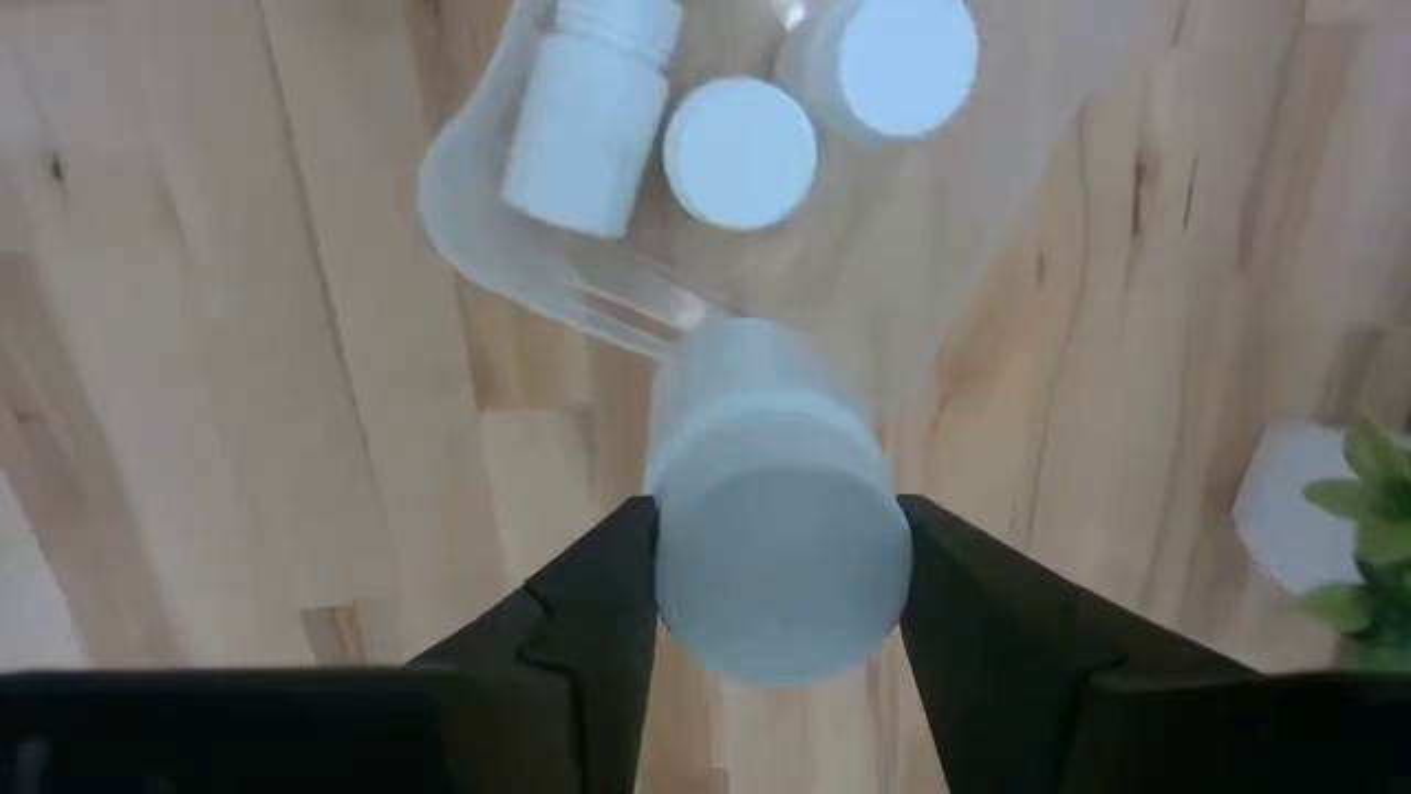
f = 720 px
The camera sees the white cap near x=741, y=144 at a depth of 7 inches.
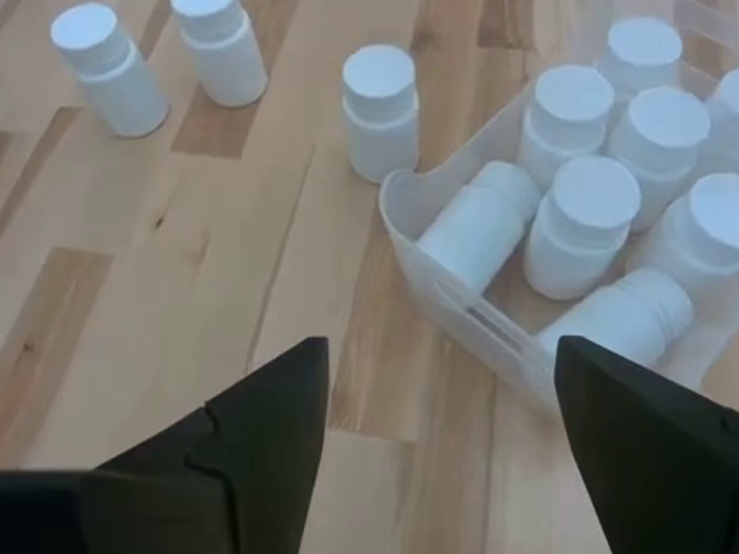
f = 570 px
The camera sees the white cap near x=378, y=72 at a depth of 11 inches.
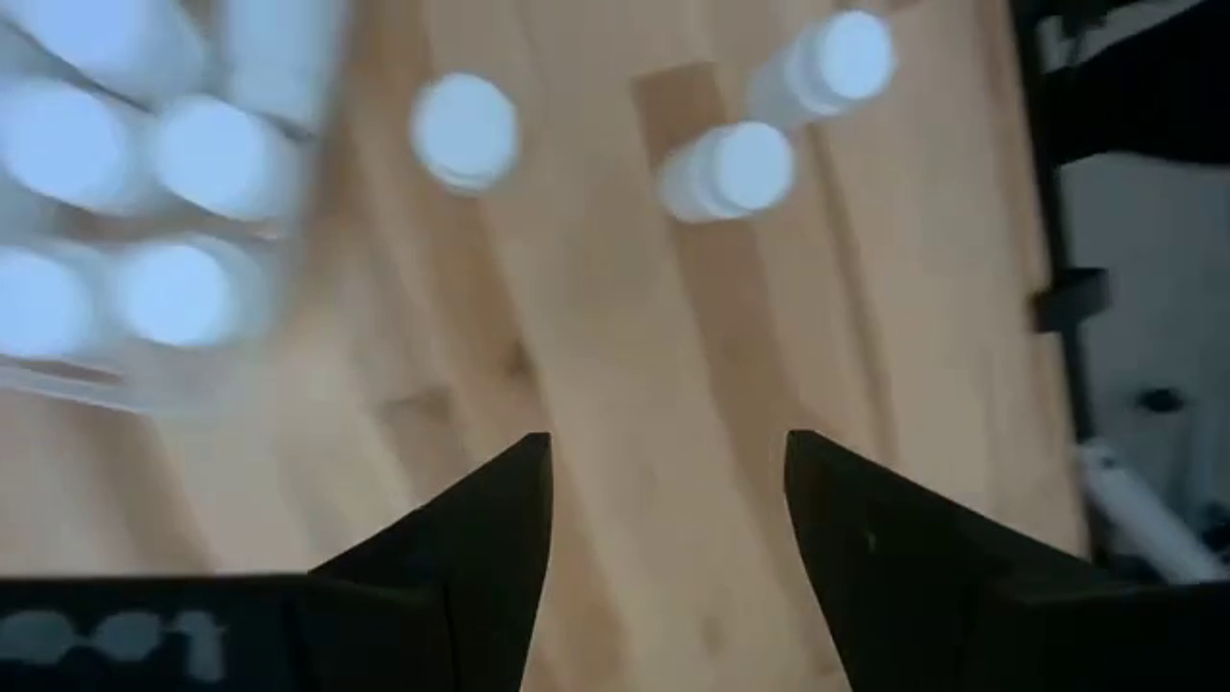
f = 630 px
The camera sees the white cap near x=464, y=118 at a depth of 9 inches.
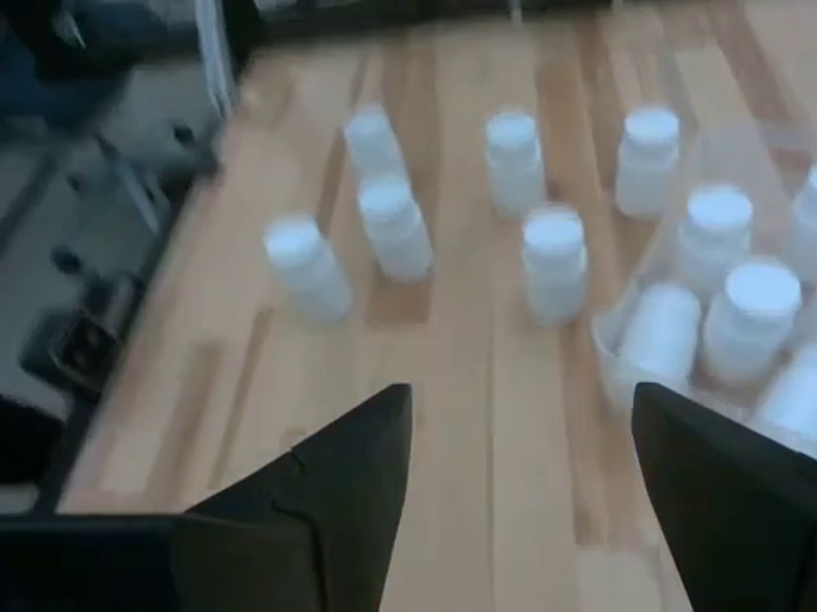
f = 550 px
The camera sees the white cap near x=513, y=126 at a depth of 15 inches.
